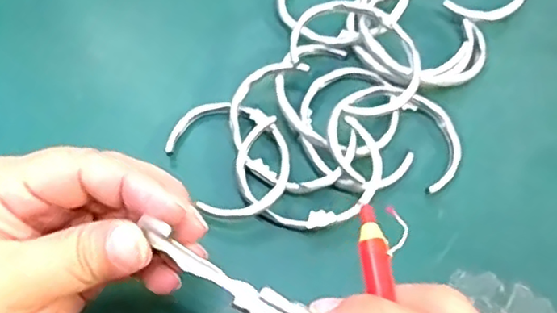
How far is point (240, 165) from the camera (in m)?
0.294
